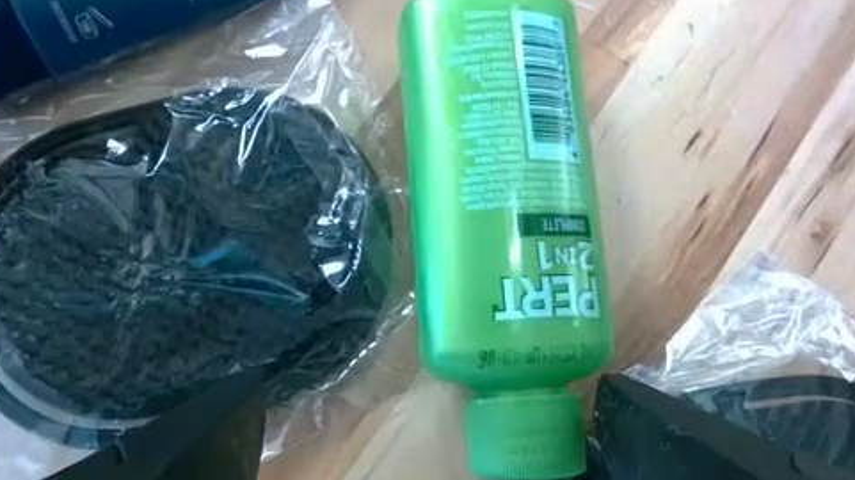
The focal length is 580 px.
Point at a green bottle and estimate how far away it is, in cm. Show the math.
Pixel: (518, 328)
Endpoints: (415, 238), (598, 224)
Span in pixels = √((598 - 415)² + (238 - 224)²) = 184 px
Real span ≈ 3.5 cm
Distance = focal length · real span / span in pixels = 580 · 3.5 / 184 = 11.0 cm
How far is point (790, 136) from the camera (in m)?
0.14
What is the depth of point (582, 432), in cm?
10.8
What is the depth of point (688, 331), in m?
0.13
